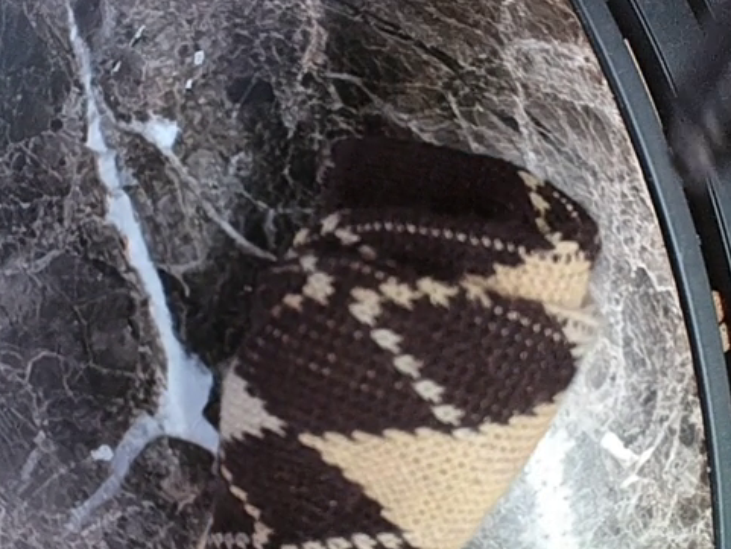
### Depth estimate for the spot at pixel x=488, y=206, please.
Approximately 65 mm.

### From the spot at pixel x=664, y=20, how far is the spot at pixel x=572, y=160?
Straight line: 55 mm.

### What is the distance between the camera and the spot at pixel x=572, y=160?
Roughly 108 mm from the viewpoint.

### How far is the spot at pixel x=664, y=20 from where the picture was taken?
About 113 mm from the camera.

### Given 47 mm, is the spot at pixel x=40, y=81 nearer the camera than that?
No

### How far is it from the spot at pixel x=40, y=81 over to the spot at pixel x=596, y=133?
~130 mm

